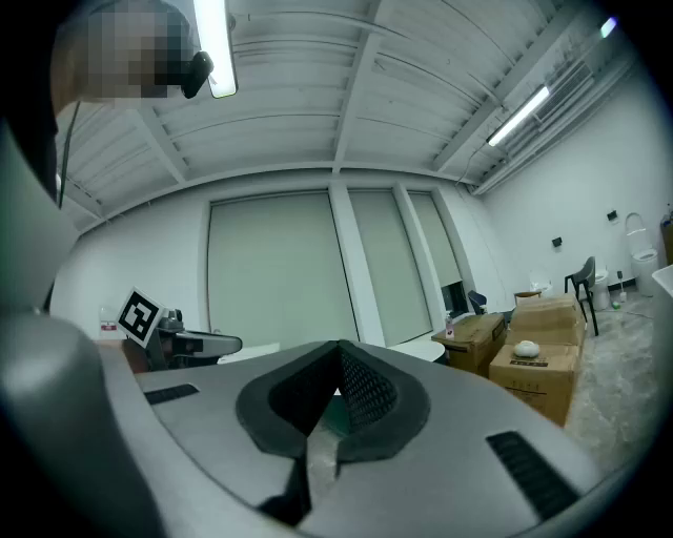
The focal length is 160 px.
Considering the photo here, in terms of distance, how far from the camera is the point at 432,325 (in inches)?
75.31

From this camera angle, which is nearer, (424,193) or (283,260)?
(283,260)

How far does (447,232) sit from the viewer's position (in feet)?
7.95

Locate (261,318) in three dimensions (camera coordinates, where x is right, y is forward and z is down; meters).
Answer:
(-0.812, 1.584, 0.587)

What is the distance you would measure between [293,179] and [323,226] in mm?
749

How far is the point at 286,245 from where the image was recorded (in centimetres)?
186.6

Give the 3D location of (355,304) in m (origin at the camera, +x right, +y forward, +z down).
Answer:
(0.219, 1.708, 0.432)

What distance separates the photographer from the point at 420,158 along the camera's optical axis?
2155 millimetres

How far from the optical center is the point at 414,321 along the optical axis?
1905mm

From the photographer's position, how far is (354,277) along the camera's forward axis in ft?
5.65

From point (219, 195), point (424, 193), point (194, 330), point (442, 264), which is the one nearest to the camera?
point (194, 330)

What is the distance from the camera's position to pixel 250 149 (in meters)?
1.54

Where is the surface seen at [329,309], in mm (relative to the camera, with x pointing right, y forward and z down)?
(-72, 1756, 504)

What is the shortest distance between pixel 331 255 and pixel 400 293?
3.319ft

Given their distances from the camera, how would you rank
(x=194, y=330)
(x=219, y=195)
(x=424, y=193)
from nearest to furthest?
(x=194, y=330)
(x=219, y=195)
(x=424, y=193)

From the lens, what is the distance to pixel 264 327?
1.57m

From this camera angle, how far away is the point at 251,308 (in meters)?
1.59

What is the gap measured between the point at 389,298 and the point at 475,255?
71.14 inches

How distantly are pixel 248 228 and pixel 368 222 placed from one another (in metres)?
1.60

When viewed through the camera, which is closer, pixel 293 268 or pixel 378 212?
pixel 293 268

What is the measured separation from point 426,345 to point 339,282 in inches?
45.97

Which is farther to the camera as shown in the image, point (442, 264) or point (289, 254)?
point (442, 264)

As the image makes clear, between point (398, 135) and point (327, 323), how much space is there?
8.512 feet
